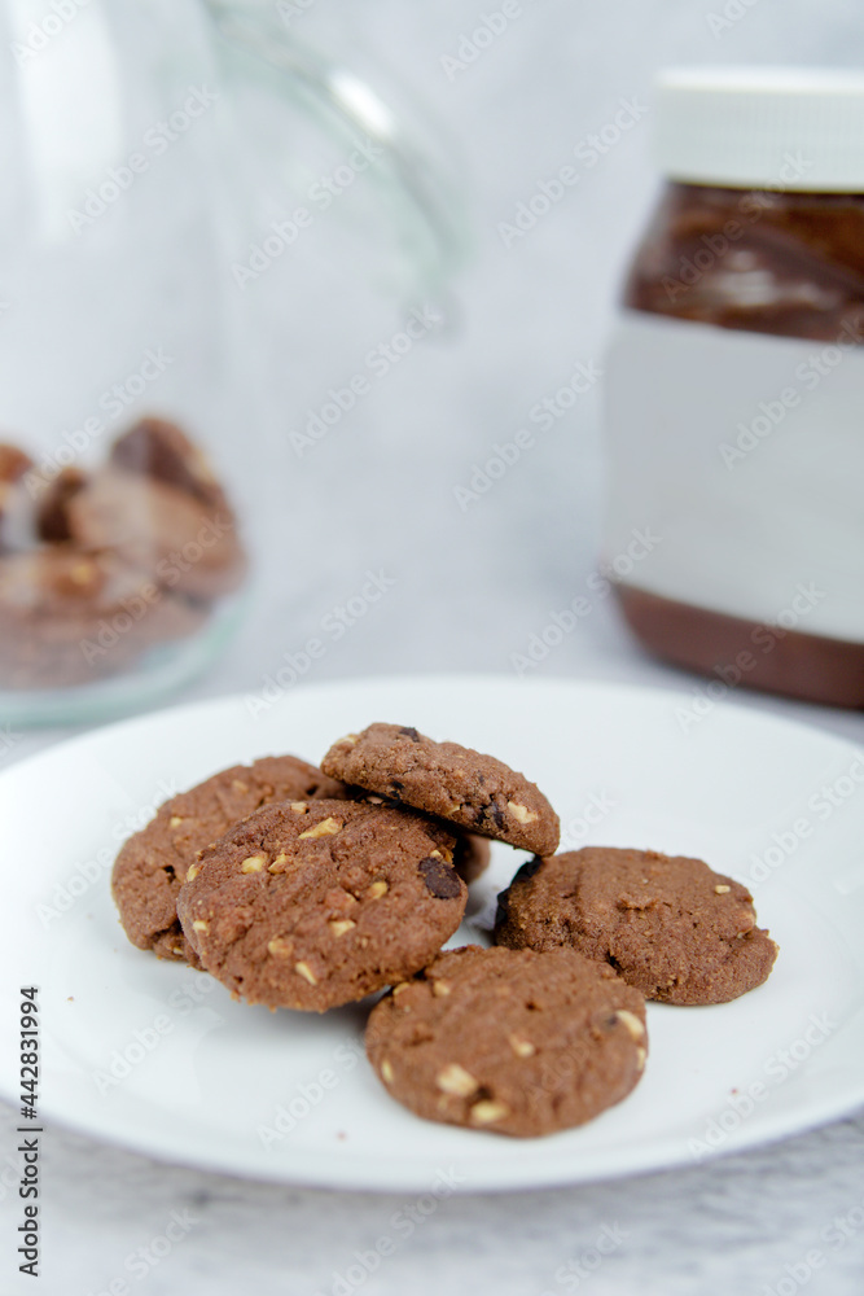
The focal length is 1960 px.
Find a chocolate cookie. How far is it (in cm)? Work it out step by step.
Pixel: (320, 902)
Edges: (183, 925), (460, 879)
Apparent size = √((460 − 183)² + (925 − 879)²) = 281 px
Actual size ≈ 4.8 cm
Distance from the camera = focal length × actual size / apparent size = 1960 × 4.8 / 281 = 33.5 cm
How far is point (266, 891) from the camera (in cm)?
33.9
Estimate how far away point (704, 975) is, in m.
0.34
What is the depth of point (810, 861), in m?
0.39
